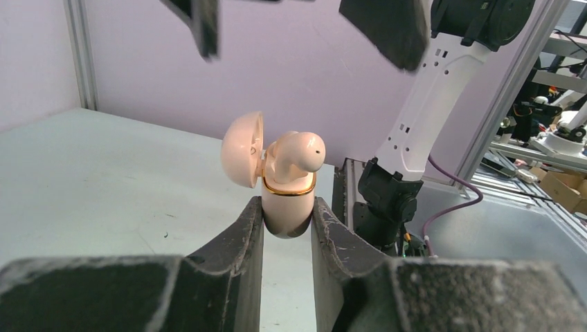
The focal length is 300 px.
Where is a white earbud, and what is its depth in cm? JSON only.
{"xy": [300, 149], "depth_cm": 10.5}
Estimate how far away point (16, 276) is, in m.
0.03
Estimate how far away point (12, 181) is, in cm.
49.4
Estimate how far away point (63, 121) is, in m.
0.71
